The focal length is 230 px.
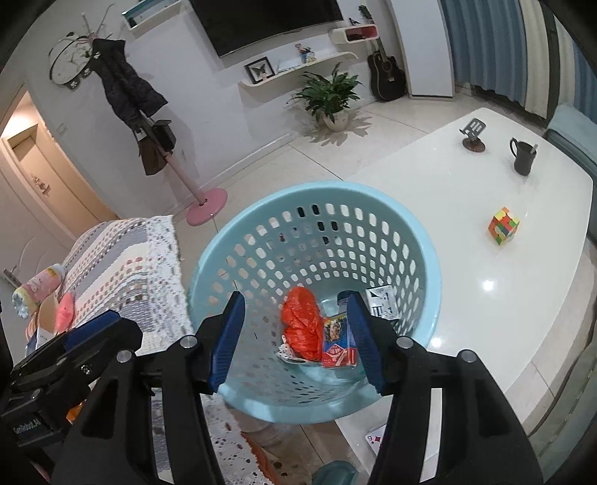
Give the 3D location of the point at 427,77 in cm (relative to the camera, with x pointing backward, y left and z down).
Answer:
(-149.9, -123.7, -157.5)

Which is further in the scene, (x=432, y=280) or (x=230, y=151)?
(x=230, y=151)

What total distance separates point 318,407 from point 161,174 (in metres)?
1.871

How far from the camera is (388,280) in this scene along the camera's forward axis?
318mm

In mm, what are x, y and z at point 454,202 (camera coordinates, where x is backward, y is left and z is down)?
(-496, -413, -105)

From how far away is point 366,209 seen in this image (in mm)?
269

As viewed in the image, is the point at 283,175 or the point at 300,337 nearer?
the point at 300,337

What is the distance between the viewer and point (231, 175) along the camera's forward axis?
5.968ft

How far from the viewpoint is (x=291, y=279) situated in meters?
0.407

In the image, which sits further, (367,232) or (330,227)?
(330,227)

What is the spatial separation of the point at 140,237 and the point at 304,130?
1.898m

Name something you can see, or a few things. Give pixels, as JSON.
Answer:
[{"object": "pink bottle", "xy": [37, 291]}]

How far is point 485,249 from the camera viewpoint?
0.394 metres

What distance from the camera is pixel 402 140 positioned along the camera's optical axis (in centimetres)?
137.9

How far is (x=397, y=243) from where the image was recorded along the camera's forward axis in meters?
0.246

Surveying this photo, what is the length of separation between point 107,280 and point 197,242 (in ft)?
4.289

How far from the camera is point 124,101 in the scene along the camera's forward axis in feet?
2.536

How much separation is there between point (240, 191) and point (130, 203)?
0.981m
